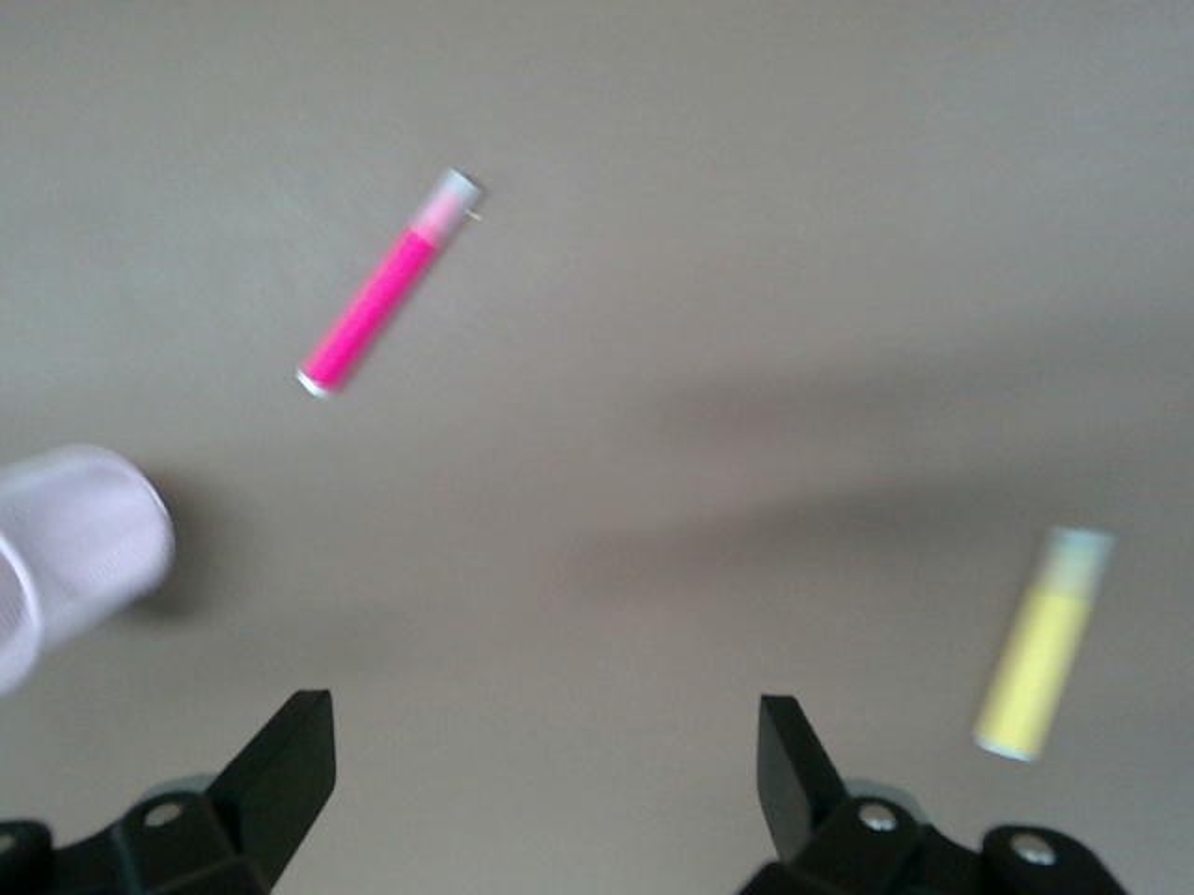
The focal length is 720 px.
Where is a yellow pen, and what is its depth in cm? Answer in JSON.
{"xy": [1043, 642], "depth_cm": 38.7}
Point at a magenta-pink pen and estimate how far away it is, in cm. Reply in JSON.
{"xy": [390, 286], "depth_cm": 36.3}
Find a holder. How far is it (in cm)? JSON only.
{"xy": [77, 552], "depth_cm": 33.2}
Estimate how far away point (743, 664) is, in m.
0.40
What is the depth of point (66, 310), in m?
0.38
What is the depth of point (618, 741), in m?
0.41
